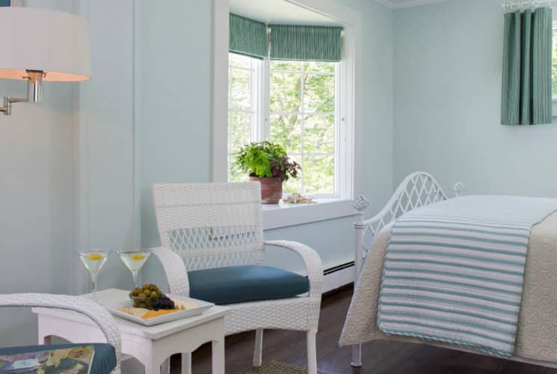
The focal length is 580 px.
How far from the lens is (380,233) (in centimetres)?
242

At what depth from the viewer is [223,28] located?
10.1ft

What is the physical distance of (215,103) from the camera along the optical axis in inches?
119

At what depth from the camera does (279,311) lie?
7.43 feet

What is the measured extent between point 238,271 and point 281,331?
3.12 ft

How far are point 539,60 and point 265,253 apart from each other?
7.95ft

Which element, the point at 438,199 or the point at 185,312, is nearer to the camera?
the point at 185,312

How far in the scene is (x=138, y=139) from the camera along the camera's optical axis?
256 centimetres

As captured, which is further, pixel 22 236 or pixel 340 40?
pixel 340 40

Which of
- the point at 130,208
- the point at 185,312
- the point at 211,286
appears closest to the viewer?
the point at 185,312

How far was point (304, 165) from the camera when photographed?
14.5ft

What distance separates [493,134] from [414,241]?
8.13 feet

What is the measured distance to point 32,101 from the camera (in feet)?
6.62

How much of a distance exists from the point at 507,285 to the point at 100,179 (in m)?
1.64

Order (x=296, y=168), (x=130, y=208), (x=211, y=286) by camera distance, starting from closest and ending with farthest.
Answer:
1. (x=211, y=286)
2. (x=130, y=208)
3. (x=296, y=168)

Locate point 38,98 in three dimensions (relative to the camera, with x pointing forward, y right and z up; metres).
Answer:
(1.86, -0.78, 0.29)

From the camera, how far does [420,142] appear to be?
4785mm

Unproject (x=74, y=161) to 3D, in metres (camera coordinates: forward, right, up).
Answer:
(2.33, -0.83, 0.10)

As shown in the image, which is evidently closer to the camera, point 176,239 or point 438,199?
point 176,239

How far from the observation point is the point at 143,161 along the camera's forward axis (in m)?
2.65

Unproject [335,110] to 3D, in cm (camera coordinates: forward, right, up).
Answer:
(447, 44, 59)

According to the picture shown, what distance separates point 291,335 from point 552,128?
8.24 feet

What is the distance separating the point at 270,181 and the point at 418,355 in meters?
1.52
